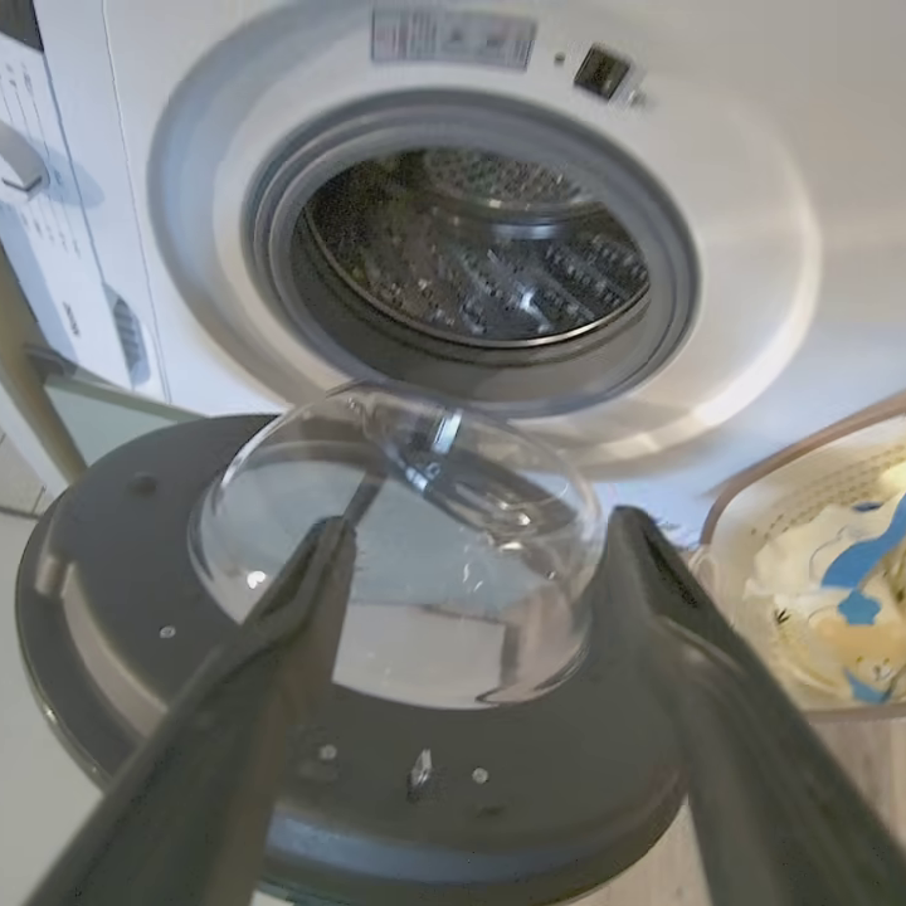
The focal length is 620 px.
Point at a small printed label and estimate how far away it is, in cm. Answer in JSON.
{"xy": [417, 35], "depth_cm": 29.8}
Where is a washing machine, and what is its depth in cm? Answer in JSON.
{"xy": [668, 224], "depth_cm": 37.3}
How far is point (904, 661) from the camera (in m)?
0.46
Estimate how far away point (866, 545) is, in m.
0.49
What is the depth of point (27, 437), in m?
0.76
